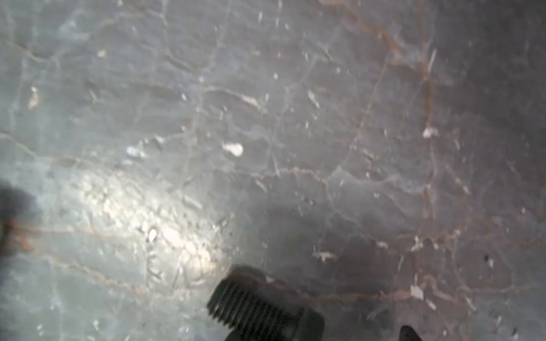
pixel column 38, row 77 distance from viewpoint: 9.5 cm.
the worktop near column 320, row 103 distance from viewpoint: 8.8 cm.
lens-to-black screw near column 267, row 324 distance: 8.6 cm.
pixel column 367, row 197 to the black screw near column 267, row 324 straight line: 4.5 cm.
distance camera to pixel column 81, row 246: 10.1 cm.
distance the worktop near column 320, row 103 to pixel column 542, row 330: 10.6 cm.
